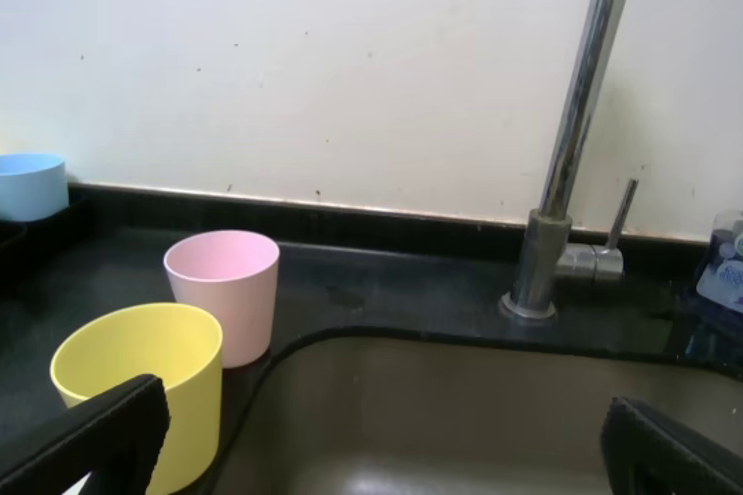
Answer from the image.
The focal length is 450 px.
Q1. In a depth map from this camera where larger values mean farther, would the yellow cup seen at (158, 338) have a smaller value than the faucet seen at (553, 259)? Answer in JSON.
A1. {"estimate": "yes"}

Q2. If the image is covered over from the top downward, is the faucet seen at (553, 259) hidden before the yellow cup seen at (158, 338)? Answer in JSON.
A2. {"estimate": "yes"}

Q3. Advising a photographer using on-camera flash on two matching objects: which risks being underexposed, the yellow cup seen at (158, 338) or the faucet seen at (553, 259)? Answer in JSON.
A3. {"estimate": "the faucet"}

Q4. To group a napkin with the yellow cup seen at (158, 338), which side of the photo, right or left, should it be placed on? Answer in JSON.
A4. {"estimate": "left"}

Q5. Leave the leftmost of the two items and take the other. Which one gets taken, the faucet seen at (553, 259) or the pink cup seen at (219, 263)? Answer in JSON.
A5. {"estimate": "the faucet"}

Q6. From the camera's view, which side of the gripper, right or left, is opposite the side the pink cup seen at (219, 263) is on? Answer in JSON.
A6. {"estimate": "right"}

